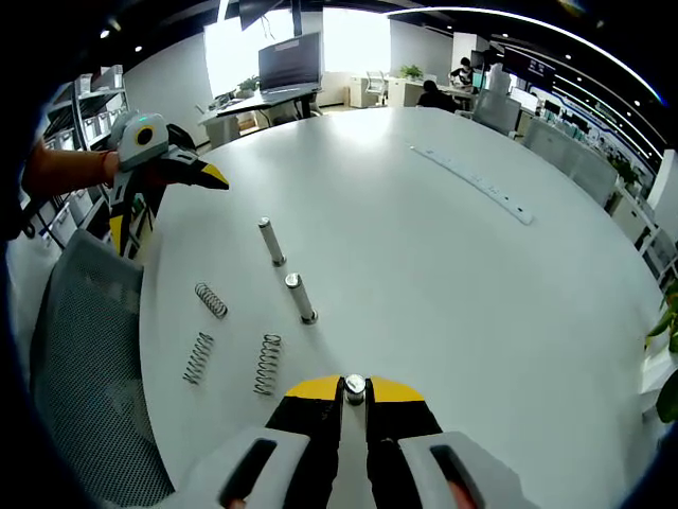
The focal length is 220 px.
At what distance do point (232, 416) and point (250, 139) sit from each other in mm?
683

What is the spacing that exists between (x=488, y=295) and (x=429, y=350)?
0.309ft

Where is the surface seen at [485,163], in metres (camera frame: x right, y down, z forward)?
(0.318, -0.249, 0.413)

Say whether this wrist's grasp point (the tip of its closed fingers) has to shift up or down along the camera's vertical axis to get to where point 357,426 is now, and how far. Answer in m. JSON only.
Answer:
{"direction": "down", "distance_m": 0.054}

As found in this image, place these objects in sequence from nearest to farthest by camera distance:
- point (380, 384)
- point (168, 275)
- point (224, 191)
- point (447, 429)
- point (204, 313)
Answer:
point (380, 384) → point (447, 429) → point (204, 313) → point (168, 275) → point (224, 191)

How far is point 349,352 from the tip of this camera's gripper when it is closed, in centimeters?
5.2

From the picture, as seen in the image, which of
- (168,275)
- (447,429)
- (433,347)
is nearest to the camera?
(447,429)

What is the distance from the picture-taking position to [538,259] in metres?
0.233

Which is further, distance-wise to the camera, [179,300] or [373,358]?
[179,300]

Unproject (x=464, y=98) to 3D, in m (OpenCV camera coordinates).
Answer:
(1.913, -2.869, 2.554)

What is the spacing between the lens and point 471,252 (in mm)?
241

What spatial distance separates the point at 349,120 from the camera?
59.7cm

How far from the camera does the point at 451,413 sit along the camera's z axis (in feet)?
0.456

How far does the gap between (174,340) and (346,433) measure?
0.194 metres

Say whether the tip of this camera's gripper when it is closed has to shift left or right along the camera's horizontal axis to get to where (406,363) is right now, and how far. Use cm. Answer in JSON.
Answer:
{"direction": "right", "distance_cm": 4.2}

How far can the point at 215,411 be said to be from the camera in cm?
13.9

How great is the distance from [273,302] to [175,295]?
13.8 cm

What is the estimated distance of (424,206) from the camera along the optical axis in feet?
0.973

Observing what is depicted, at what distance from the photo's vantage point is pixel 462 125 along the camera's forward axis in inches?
25.02

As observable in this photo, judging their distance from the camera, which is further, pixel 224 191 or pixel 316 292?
pixel 224 191

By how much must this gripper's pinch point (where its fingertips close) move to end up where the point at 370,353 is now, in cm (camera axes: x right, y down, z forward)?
(1.3, 0.6, 5.0)

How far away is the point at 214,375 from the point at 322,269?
0.151 m

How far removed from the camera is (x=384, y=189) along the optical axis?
0.324 meters

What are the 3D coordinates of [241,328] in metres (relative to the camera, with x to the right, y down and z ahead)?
(-0.102, 0.054, 0.190)

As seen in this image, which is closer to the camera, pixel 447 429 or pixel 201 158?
pixel 447 429

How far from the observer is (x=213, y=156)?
1.629 feet

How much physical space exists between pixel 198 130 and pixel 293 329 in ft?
14.436
